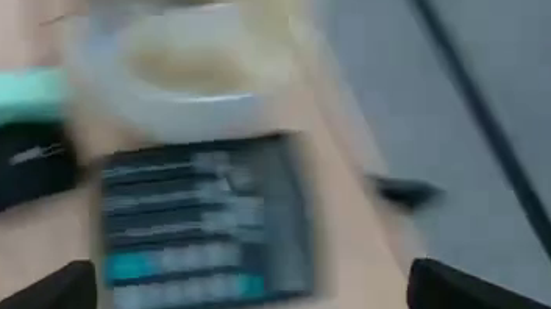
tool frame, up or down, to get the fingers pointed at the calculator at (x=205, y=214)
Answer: down
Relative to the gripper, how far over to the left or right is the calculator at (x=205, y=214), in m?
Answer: left 0.014 m
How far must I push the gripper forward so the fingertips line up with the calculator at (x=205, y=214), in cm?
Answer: roughly 21.7 cm
